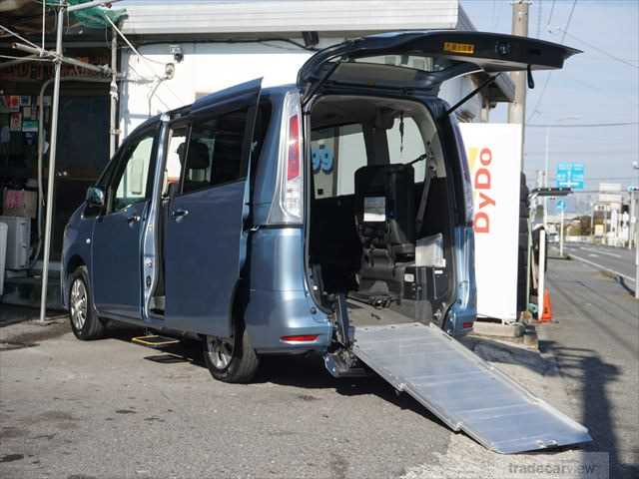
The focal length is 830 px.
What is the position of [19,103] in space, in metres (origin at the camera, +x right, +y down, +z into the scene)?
(-4.74, -2.15, 13.16)

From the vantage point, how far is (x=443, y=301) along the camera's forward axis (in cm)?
714

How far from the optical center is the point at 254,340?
6.41m

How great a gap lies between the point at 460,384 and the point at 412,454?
3.25ft

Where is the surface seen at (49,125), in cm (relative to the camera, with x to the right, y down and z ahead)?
(-422, -179, 1302)

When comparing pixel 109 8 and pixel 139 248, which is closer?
pixel 139 248

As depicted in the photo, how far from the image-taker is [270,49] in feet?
39.9

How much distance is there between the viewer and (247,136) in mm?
6547

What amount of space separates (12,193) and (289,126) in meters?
8.13

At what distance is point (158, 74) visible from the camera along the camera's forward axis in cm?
1247

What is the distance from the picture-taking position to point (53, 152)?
32.0 feet

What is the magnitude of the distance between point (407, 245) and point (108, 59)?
7.16m

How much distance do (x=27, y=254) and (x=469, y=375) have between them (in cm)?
836

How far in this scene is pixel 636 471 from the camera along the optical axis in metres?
5.40

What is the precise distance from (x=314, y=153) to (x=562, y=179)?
46263 millimetres

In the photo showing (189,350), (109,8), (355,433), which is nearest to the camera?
(355,433)

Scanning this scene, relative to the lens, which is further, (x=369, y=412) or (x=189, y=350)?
(x=189, y=350)

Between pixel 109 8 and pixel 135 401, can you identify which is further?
pixel 109 8

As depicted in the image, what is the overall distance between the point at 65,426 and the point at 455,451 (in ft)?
8.38

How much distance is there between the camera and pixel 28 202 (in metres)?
13.0

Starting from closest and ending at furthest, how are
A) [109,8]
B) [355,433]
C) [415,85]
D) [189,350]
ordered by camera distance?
[355,433], [415,85], [189,350], [109,8]

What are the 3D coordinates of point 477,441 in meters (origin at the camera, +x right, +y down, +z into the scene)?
(1.02, 1.30, 5.36)

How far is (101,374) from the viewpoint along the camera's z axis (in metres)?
7.26
